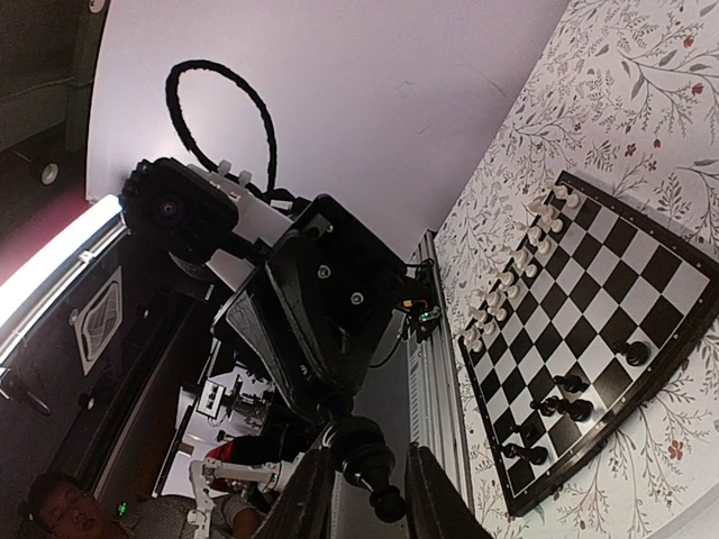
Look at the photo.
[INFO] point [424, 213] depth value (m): 0.90
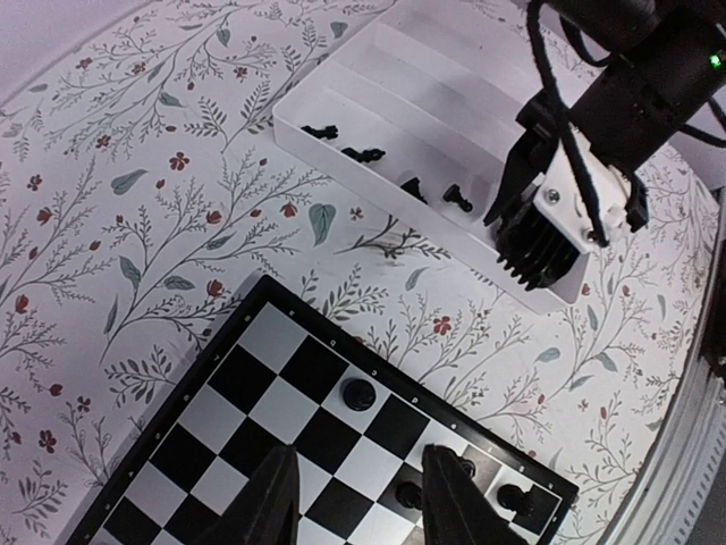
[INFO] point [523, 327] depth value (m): 0.28
